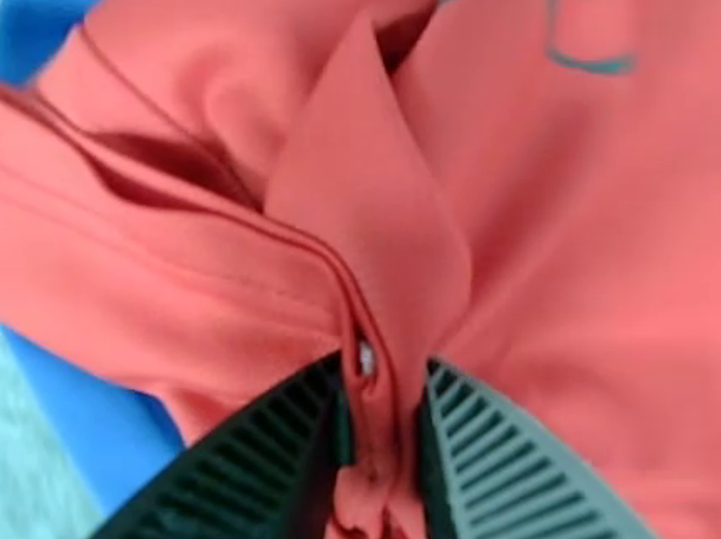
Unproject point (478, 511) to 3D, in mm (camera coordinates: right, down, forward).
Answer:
(14, 29, 92)

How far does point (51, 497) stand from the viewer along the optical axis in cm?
17.8

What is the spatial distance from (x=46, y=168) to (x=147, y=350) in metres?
0.039

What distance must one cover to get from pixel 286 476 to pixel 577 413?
0.080m

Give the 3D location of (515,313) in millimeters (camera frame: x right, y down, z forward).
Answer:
(33, 9, 160)

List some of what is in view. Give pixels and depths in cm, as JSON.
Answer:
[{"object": "red fabric shirt", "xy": [674, 272], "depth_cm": 16.5}]

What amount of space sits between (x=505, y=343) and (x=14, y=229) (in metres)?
0.100

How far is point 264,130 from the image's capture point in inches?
5.86

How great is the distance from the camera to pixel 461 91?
157 millimetres

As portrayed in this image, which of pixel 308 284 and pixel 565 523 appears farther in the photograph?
pixel 308 284

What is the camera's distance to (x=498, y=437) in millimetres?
105

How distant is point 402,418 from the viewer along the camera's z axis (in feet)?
0.436

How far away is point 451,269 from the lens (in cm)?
14.2

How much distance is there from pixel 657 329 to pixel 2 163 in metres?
0.137

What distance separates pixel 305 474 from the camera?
4.09 inches

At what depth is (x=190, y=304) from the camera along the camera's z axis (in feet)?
0.487

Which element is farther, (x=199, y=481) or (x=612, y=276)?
(x=612, y=276)
